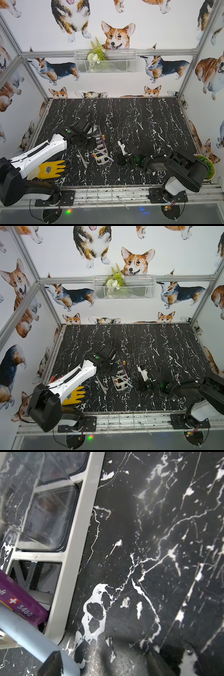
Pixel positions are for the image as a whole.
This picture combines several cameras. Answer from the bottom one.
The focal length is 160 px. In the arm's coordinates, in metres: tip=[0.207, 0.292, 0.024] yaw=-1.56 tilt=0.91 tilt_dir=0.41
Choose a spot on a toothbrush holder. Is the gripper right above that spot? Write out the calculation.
Toothbrush holder: pixel (81, 537)
Where the gripper would land: (115, 655)
Error right in the picture ≈ -0.028 m
Error up in the picture ≈ 0.088 m
Picture right, in the arm's axes = (cos(yaw), sin(yaw)) = (cos(-1.56), sin(-1.56)) = (0.011, -1.000)
Picture up, in the arm's axes = (-sin(yaw), cos(yaw)) = (1.000, 0.011)
Move = error right * picture right + error up * picture up = -0.028 * (0.011, -1.000) + 0.088 * (1.000, 0.011) = (0.088, 0.029) m
Goal = tip + move = (0.207, 0.292) + (0.088, 0.029) = (0.295, 0.321) m
Distance to move = sqrt(0.088^2 + 0.029^2) = 0.093 m
Lined up (within 0.02 m)? 0.093 >= 0.02, so no
